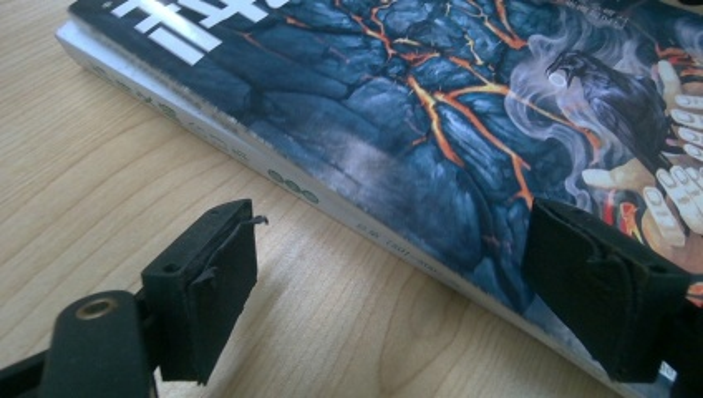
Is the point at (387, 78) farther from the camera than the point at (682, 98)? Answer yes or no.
no

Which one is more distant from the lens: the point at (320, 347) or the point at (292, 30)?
the point at (292, 30)

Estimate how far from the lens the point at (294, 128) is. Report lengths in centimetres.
roughly 12.2 cm

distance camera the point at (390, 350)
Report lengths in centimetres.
roughly 11.4 cm

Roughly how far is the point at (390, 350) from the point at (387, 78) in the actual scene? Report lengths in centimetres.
roughly 9.3 cm

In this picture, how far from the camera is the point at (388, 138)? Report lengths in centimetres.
roughly 12.7 cm

